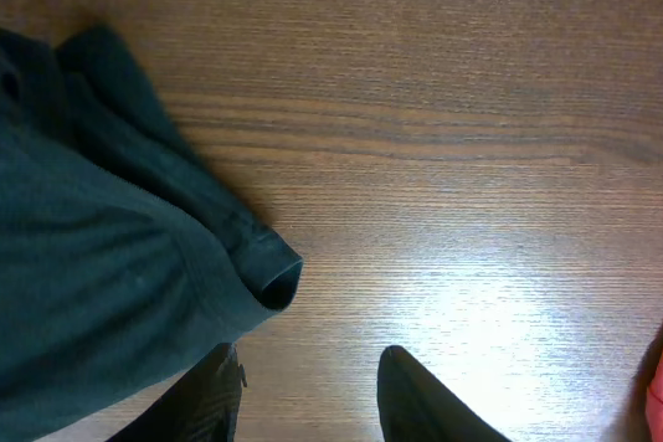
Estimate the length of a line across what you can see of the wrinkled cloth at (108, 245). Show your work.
Physical size ≈ 21.1 cm
Edges: (108, 29), (108, 405)
Apparent size = 405 - 29 = 376 px
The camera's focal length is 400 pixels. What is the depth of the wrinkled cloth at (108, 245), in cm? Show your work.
Distance from the camera = focal length · physical size / apparent size = 400 · 21.1 / 376 = 22.4 cm
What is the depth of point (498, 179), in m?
0.245
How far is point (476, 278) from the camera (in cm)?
25.8
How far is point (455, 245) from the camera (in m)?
0.253
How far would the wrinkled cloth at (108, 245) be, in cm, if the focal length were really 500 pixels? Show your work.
Distance from the camera = focal length · physical size / apparent size = 500 · 21.1 / 376 = 28.1 cm
